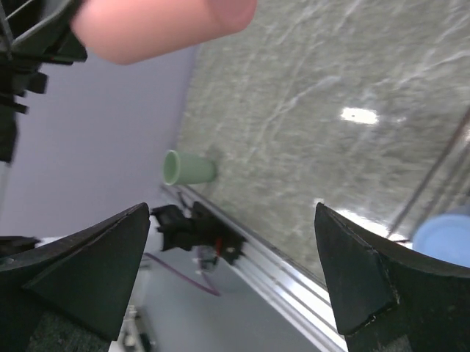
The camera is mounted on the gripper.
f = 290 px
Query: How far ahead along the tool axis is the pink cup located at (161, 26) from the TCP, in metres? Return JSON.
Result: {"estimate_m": 0.120}
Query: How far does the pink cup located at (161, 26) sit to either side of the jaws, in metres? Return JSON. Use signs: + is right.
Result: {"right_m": -0.049}
